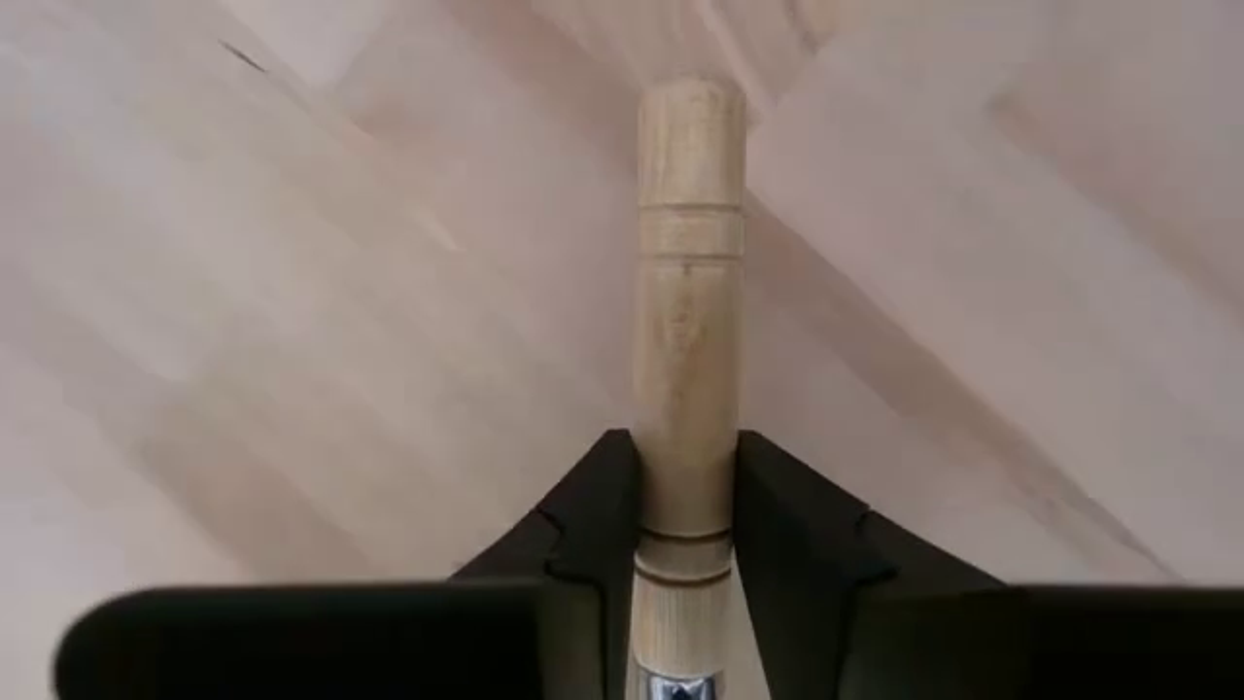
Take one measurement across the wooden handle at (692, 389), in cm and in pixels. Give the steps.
True span ≈ 1.5 cm
Edges: (636, 388), (737, 390)
Span in pixels = √((737 − 636)² + (390 − 388)²) = 101 px
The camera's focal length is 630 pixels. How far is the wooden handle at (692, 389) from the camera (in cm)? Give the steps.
Distance from the camera = focal length × true span ÷ span in pixels = 630 × 1.5 ÷ 101 = 9.4 cm
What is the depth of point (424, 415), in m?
0.144
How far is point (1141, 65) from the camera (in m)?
0.132
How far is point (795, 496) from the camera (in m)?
0.078
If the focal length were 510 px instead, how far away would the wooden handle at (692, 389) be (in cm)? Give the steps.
Distance from the camera = focal length × true span ÷ span in pixels = 510 × 1.5 ÷ 101 = 7.6 cm
